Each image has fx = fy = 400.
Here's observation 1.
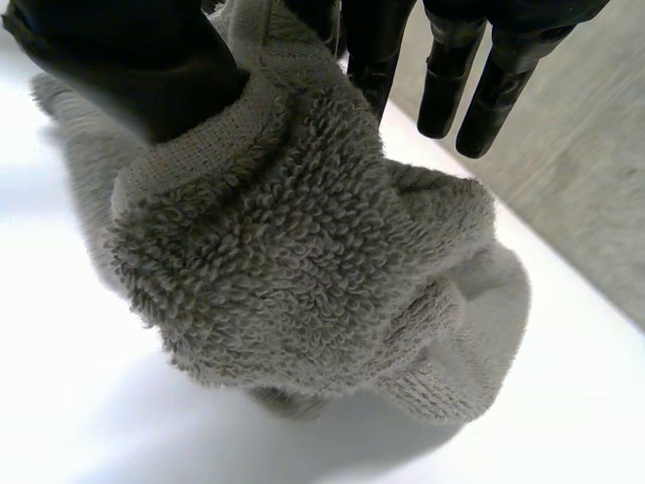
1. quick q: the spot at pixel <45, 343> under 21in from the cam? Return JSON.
{"estimate": true}
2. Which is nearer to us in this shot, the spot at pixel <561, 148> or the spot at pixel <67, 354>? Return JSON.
{"estimate": "spot at pixel <67, 354>"}
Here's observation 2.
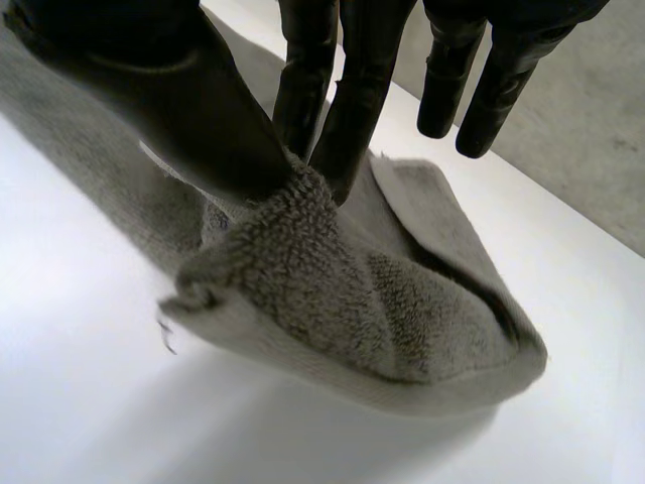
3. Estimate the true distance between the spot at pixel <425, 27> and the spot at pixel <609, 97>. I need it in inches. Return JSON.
{"estimate_in": 11.8}
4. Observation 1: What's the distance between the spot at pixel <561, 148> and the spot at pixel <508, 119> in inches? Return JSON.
{"estimate_in": 4.0}
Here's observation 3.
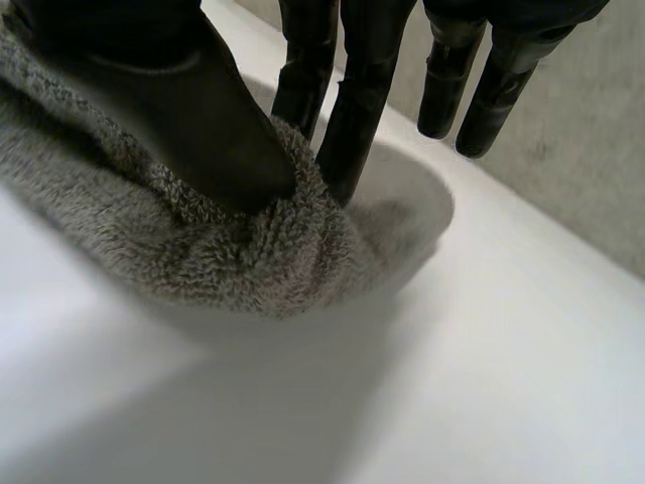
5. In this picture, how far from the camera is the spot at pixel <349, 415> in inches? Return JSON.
{"estimate_in": 9.3}
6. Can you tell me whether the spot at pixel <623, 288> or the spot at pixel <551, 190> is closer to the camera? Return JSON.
{"estimate": "spot at pixel <623, 288>"}
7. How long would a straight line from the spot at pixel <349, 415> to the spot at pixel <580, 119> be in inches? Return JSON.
{"estimate_in": 21.7}
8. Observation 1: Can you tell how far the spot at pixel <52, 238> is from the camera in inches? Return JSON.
{"estimate_in": 13.7}
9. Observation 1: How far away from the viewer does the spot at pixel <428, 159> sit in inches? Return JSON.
{"estimate_in": 26.1}
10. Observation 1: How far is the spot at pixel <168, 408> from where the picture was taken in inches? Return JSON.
{"estimate_in": 10.9}
